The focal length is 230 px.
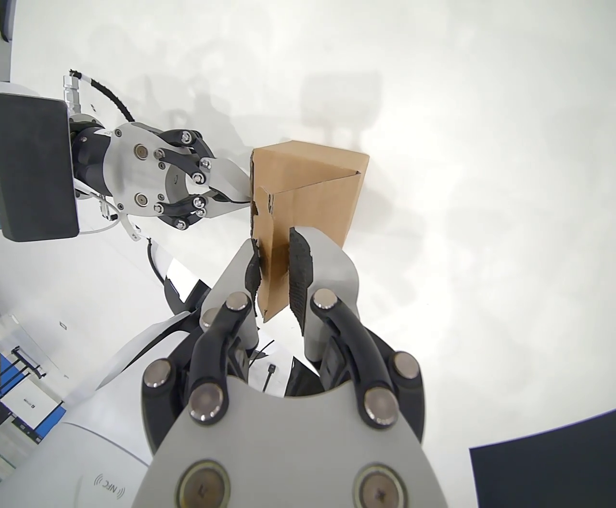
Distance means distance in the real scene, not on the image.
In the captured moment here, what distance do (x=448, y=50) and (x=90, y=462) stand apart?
1.865 feet

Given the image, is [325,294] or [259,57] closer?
[325,294]

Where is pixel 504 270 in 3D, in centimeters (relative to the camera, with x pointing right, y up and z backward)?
(21.1, -3.2, -22.8)

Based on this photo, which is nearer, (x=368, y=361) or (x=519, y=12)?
(x=368, y=361)

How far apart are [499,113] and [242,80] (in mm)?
230

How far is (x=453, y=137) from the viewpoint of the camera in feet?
0.63

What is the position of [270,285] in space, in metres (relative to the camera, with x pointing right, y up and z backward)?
(-0.017, -0.024, -0.123)

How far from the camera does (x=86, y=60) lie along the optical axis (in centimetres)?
25.2

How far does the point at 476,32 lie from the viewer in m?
0.16

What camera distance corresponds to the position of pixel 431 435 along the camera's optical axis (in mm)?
390

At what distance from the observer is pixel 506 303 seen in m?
0.24

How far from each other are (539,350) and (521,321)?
0.189 feet

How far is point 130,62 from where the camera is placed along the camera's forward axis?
24.1 cm

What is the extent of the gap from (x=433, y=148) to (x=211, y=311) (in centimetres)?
22.0

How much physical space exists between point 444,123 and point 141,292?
1909mm

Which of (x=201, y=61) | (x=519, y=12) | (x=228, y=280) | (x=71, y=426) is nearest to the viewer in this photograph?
(x=228, y=280)

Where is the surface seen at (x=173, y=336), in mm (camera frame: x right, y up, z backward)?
(-240, -178, -415)

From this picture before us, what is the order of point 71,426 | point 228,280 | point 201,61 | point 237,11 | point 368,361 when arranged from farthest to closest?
point 71,426, point 201,61, point 237,11, point 228,280, point 368,361

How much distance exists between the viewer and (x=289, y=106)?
0.723ft

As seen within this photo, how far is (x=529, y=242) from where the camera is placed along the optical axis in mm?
210

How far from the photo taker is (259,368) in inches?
63.79

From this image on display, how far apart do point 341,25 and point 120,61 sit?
0.25 meters

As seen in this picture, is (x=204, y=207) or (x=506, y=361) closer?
(x=204, y=207)
